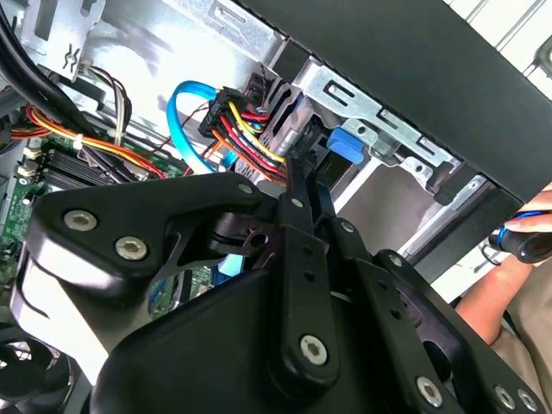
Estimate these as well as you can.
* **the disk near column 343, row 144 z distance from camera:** 14.6 cm
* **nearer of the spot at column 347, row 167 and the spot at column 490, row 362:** the spot at column 490, row 362
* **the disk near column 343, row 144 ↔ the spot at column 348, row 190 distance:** 3.1 cm
